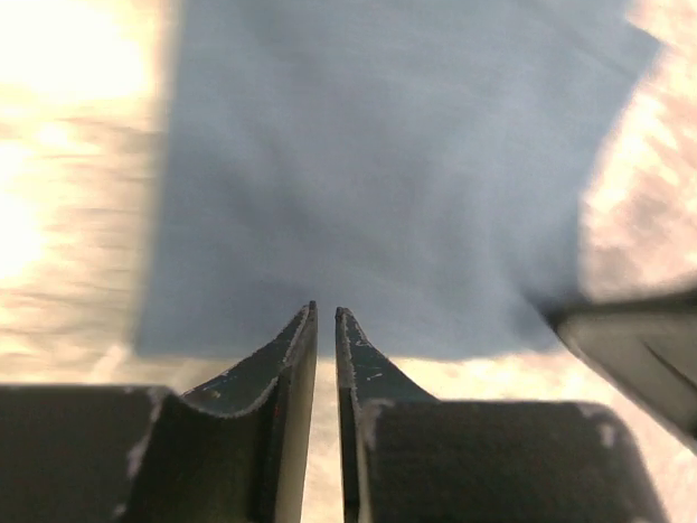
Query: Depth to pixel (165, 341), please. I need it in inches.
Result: 7.1 inches.
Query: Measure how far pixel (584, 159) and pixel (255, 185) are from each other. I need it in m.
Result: 0.212 meters.
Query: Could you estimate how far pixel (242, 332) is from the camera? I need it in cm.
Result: 19.5 centimeters.
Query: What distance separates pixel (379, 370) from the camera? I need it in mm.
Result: 92 millimeters.
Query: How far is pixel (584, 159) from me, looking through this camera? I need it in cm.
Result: 27.5 centimeters.
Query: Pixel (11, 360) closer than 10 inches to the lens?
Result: Yes.
